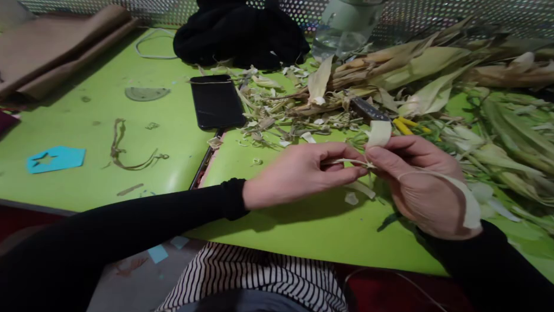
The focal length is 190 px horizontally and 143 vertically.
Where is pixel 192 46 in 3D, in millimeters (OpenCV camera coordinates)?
(-172, -289, 366)

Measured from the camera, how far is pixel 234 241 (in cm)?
22.1

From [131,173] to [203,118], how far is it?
0.67 metres

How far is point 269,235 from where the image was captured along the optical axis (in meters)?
0.23

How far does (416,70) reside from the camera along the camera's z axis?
35.1 cm

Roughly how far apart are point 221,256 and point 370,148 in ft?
1.52

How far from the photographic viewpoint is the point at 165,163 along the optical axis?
26.1 cm

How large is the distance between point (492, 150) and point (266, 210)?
0.36m

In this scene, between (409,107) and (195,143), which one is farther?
(409,107)

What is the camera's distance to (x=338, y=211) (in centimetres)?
25.1

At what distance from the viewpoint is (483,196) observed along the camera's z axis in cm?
27.9

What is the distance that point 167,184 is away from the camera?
24.5 cm

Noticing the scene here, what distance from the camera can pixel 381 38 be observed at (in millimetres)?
524

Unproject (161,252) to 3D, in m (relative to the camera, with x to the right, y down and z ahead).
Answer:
(-0.564, 0.623, 0.857)

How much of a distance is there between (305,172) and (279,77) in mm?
326

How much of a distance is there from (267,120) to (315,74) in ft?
0.47

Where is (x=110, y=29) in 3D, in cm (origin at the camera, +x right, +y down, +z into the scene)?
(-35.8, -35.7, 37.5)

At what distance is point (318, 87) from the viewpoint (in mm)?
315

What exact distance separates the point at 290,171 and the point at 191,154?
0.17 metres
